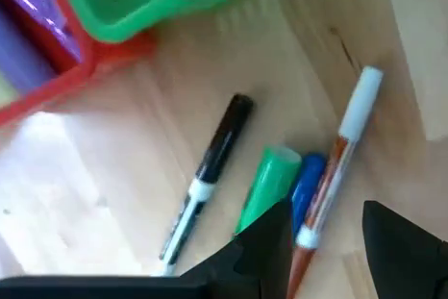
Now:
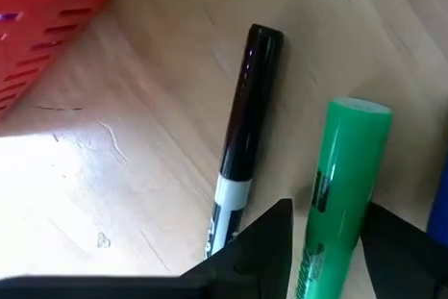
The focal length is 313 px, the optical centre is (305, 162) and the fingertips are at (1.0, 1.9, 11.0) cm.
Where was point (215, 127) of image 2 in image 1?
[199, 142]
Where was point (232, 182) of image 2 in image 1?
[202, 183]
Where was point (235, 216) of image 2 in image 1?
[199, 205]
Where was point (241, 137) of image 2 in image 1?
[214, 157]
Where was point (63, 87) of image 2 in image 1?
[105, 96]
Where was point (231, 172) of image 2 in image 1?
[203, 177]
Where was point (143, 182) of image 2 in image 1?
[142, 167]
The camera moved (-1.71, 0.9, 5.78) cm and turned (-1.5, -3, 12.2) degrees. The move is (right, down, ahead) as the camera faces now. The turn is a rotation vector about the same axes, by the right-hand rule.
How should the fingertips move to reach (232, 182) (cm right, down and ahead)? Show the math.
Match in image 1: (202, 183)
Lens distortion: small, but the point shifts too little to triangulate reliably
Estimated depth ~ 10.0 cm
Right of the camera = (x - centre x) * depth / focal length = (232 - 305) * 10.0 / 313 = -2.3 cm
Down from the camera = (y - centre y) * depth / focal length = (182 - 162) * 10.0 / 313 = 0.6 cm
From the fingertips = (right, down, depth) - fingertips = (-2.3, 0.6, 10.0) - (1.0, 1.9, 11.0) = (-3.3, -1.3, -1.0) cm
Is that point where the fingertips would close? maybe
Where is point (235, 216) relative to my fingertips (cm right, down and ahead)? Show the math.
Match in image 1: (199, 205)
Lens distortion: small
Corrected for the turn = (199, 205) rotated by (1.5, 3, -12.2) degrees = (228, 215)
Parallax in x = 228 - 235 = -7 px, too small to triangulate
Estimated depth ~ 10.6 cm
Right of the camera = (x - centre x) * depth / focal length = (235 - 305) * 10.6 / 313 = -2.4 cm
Down from the camera = (y - centre y) * depth / focal length = (216 - 162) * 10.6 / 313 = 1.8 cm
From the fingertips = (right, down, depth) - fingertips = (-2.4, 1.8, 10.6) - (1.0, 1.9, 11.0) = (-3.4, -0.1, -0.4) cm
Is that point where the fingertips would close? maybe
